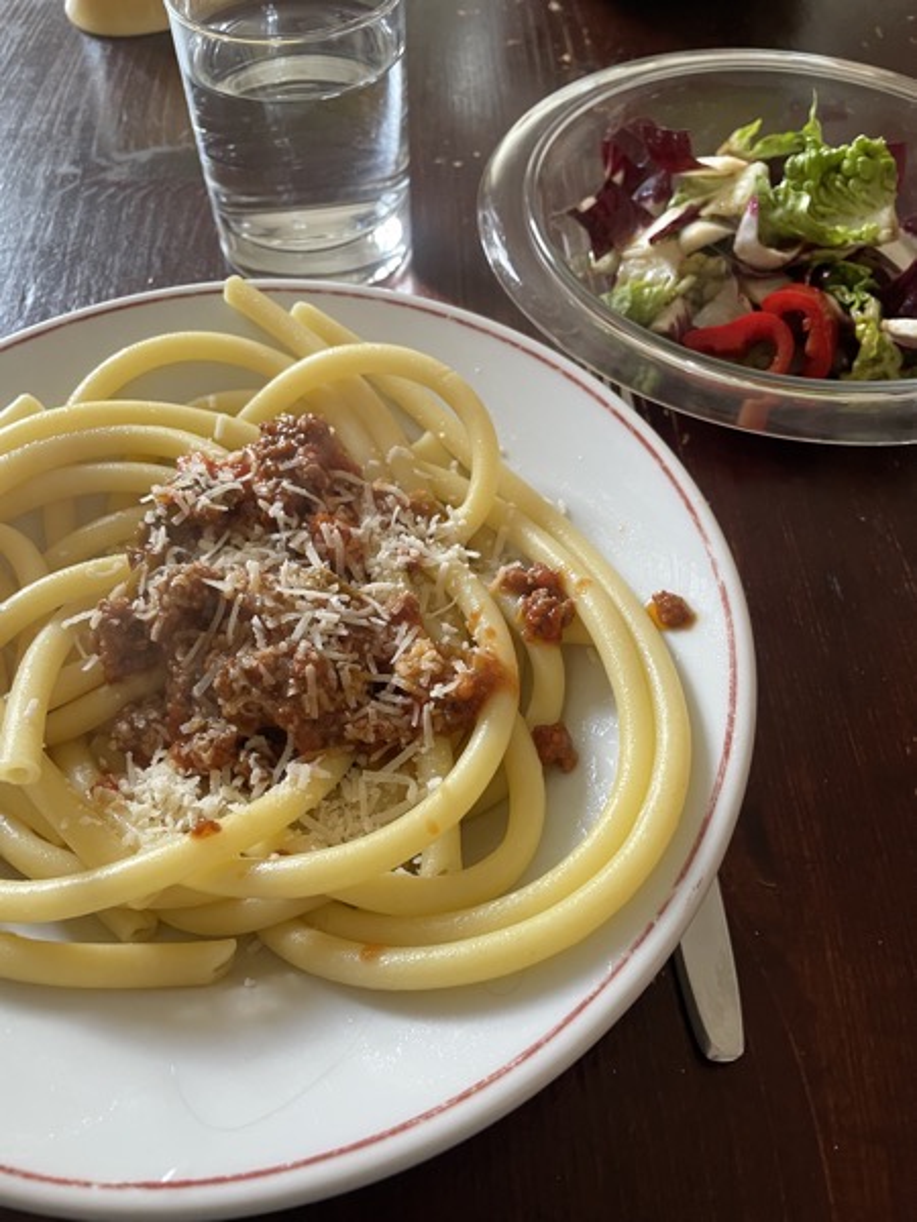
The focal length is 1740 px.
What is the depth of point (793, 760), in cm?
53.6
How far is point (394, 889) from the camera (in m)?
0.481
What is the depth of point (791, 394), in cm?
60.1
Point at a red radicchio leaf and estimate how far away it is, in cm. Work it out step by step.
Location: (634, 182)
Edge pixels: (594, 253), (667, 129)
Apparent span = sqrt((667 - 594)^2 + (253 - 129)^2) = 144 px
True span ≈ 5.7 cm
Distance from the camera = focal length * true span / apparent span = 1740 * 5.7 / 144 = 68.9 cm
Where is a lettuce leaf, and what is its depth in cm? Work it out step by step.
Location: (834, 196)
Edge pixels: (761, 216), (897, 178)
Apparent span = sqrt((897 - 761)^2 + (216 - 178)^2) = 141 px
True span ≈ 5.4 cm
Distance from the camera = focal length * true span / apparent span = 1740 * 5.4 / 141 = 66.6 cm
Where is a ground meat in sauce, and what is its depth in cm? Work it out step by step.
Location: (278, 616)
Edge pixels: (143, 534), (469, 726)
Apparent span = sqrt((469 - 143)^2 + (726 - 534)^2) = 378 px
True span ≈ 11.0 cm
Distance from the camera = focal length * true span / apparent span = 1740 * 11.0 / 378 = 50.6 cm
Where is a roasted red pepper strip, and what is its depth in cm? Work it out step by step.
Location: (744, 339)
Edge pixels: (683, 337), (793, 341)
Apparent span = sqrt((793 - 683)^2 + (341 - 337)^2) = 110 px
True span ≈ 4.0 cm
Distance from the camera = focal length * true span / apparent span = 1740 * 4.0 / 110 = 63.3 cm
